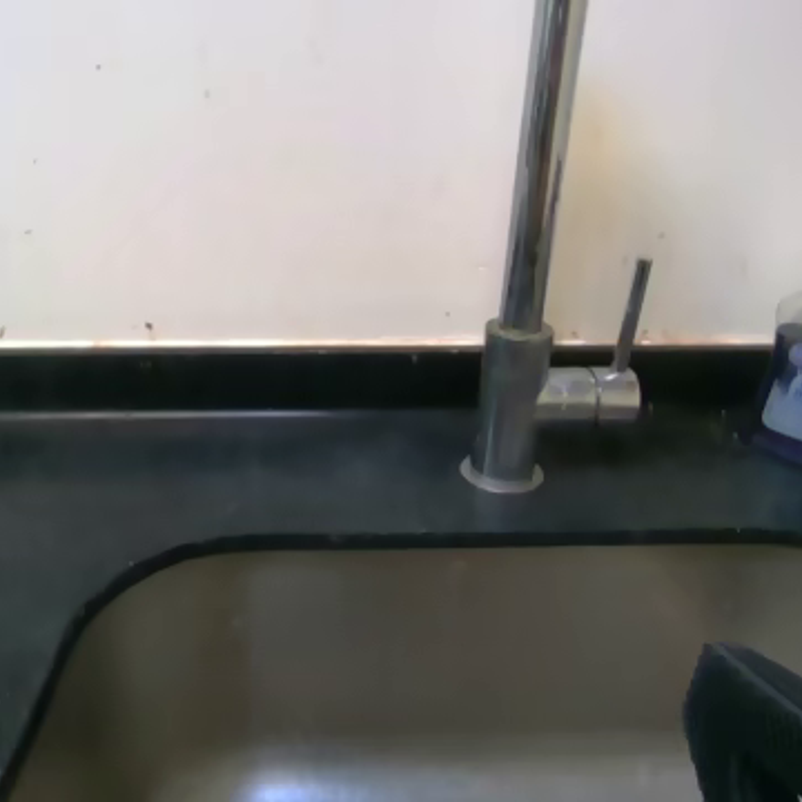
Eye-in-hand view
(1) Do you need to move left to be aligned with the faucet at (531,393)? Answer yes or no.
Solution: No
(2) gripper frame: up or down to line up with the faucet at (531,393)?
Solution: The gripper should go down.
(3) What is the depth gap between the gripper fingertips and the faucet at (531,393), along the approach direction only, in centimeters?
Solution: That'd be 28.9 cm.
